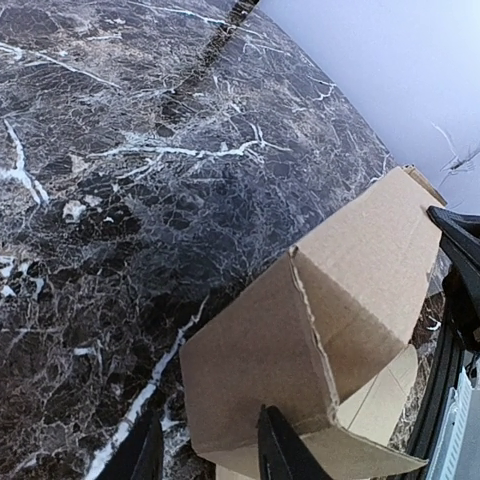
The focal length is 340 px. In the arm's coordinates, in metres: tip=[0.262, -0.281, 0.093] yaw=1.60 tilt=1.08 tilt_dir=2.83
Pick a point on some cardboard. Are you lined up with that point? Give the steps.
Cardboard: at (322, 322)
Where the gripper would land if lowered vertically: (124, 426)
Offset right in the image ≈ 0.027 m
Offset up in the image ≈ 0.029 m
Image right, in the arm's axes = (cos(yaw), sin(yaw)) = (cos(1.60), sin(1.60)) = (-0.029, 1.000)
Image up, in the arm's axes = (-sin(yaw), cos(yaw)) = (-1.000, -0.029)
Move = offset right · image right + offset up · image up = 0.027 · (-0.029, 1.000) + 0.029 · (-1.000, -0.029) = (-0.030, 0.026) m
New position = tip + move = (0.262, -0.281) + (-0.030, 0.026) = (0.232, -0.255) m
Length of the move = √((-0.030)² + 0.026²) = 0.040 m
Lined up (within 0.02 m)? 0.040 ≥ 0.02, so no
